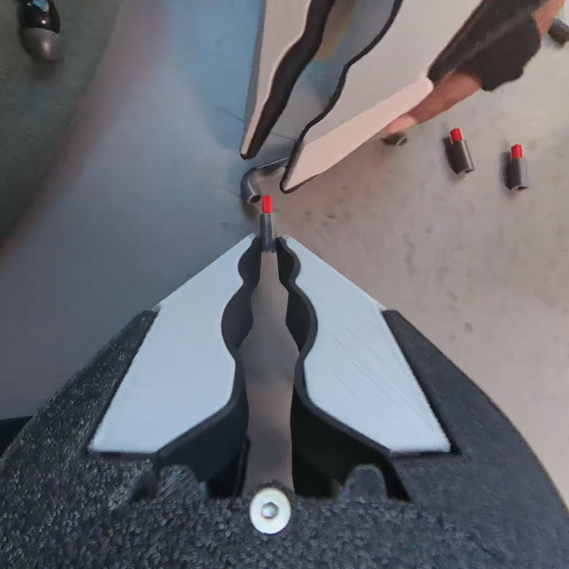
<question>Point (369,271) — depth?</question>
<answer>about 16.7cm</answer>
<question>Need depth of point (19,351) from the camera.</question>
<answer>about 13.5cm</answer>
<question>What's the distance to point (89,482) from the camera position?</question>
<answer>about 5.8cm</answer>
